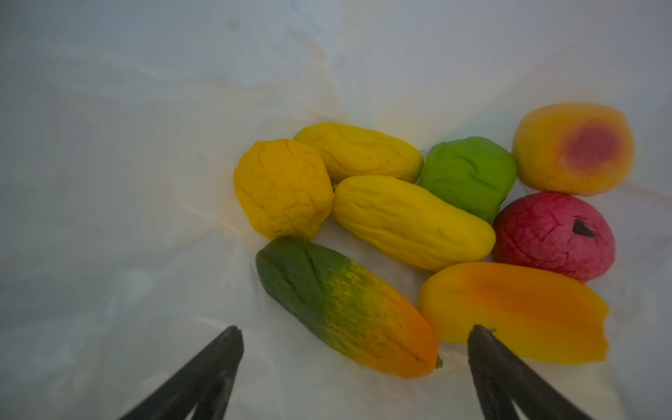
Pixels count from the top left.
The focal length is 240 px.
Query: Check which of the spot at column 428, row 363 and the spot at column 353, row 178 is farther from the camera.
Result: I'd go with the spot at column 353, row 178.
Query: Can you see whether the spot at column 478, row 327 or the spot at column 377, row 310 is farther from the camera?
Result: The spot at column 377, row 310 is the farther one.
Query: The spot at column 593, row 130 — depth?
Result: Maybe 15.9 centimeters.
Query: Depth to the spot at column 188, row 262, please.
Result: I'd say 18.4 centimeters.
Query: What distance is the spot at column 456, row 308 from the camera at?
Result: Its depth is about 14.9 centimeters.
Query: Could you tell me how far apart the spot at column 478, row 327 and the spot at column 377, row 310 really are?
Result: Around 5.5 centimeters.
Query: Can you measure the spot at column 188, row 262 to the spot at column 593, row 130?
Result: Approximately 30.9 centimeters.
